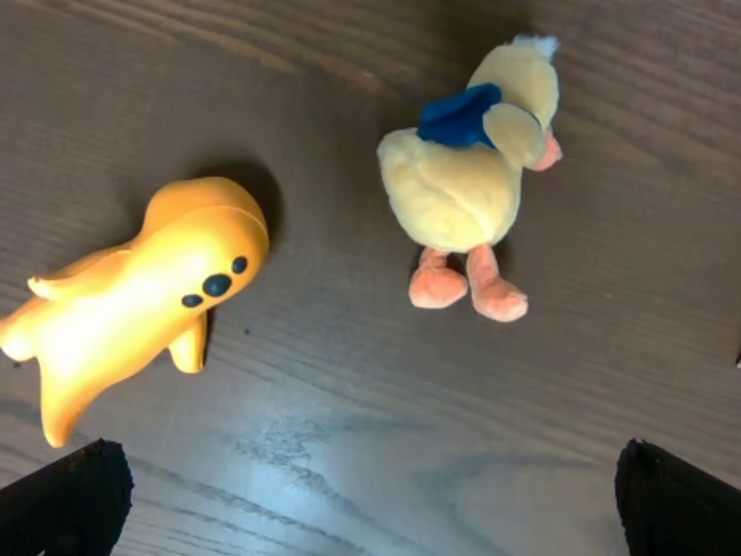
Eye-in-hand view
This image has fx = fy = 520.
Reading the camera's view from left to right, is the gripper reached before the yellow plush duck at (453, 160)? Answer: yes
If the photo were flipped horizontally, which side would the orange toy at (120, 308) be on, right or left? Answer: right
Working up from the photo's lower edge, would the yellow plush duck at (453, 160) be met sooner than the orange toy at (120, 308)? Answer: no
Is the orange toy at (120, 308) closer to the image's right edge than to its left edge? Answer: no
